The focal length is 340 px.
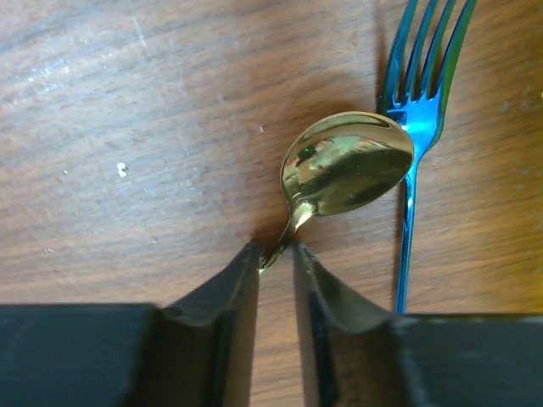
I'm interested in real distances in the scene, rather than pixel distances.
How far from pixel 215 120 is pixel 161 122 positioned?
20 mm

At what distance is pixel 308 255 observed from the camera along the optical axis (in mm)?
124

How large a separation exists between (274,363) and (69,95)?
0.553ft

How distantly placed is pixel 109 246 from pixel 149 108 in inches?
2.73

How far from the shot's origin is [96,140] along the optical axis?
12.5 cm

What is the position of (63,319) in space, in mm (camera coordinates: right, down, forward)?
(-22, 11, 33)

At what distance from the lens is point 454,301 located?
168mm

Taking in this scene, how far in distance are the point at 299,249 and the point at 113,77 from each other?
0.091 m

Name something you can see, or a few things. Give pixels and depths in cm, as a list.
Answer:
- blue fork [422,127]: 11.8 cm
- gold spoon [348,161]: 11.3 cm

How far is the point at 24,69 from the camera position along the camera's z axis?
11.3cm

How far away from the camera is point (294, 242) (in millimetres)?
146

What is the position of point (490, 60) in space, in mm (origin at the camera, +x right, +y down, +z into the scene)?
(71, -50, 110)

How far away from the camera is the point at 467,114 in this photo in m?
0.120

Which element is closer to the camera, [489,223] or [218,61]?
[218,61]

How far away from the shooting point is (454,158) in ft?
0.421

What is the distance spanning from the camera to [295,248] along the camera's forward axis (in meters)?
0.137

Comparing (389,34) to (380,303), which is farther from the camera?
(380,303)

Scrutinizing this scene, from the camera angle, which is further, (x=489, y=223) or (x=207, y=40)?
(x=489, y=223)
